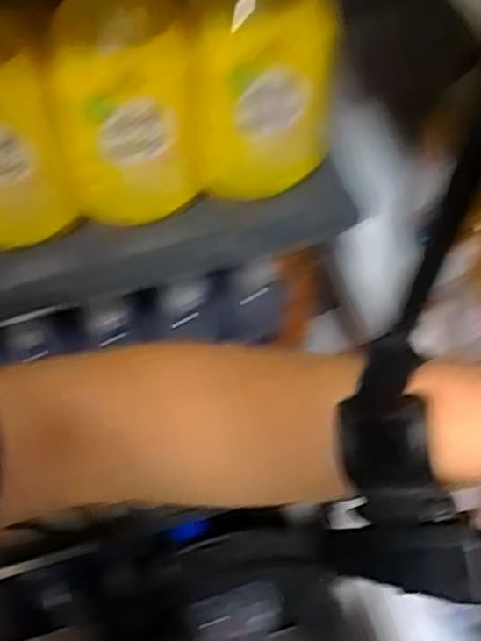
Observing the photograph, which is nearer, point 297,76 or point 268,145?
point 297,76

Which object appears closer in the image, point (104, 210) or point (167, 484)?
point (167, 484)

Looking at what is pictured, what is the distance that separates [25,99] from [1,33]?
0.044 metres

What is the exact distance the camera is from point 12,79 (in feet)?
1.415

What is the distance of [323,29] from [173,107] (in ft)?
0.359

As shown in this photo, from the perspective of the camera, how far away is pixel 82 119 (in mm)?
467

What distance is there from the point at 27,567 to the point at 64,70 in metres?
0.766

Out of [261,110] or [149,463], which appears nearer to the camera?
[149,463]

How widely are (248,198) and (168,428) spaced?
0.317m

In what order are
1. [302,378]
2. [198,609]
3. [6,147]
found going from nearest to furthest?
[302,378]
[6,147]
[198,609]

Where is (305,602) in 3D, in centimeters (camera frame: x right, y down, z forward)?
(10.6, 46.6, 110.7)

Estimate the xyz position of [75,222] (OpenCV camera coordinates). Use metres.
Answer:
(-0.127, -0.073, 0.542)

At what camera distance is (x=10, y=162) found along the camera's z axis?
1.556ft

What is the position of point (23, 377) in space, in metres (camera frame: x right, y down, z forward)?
(-0.097, 0.026, 0.307)

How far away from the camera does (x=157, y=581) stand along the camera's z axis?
3.517ft

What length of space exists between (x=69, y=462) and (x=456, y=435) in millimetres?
157

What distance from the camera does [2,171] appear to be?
48.1 cm

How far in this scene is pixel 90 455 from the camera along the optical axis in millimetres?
292

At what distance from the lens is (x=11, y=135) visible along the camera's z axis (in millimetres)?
456

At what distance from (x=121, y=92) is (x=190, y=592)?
886mm

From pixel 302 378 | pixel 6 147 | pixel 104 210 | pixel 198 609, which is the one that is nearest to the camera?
pixel 302 378

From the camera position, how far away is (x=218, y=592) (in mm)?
1129

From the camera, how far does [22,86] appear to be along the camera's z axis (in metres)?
0.435
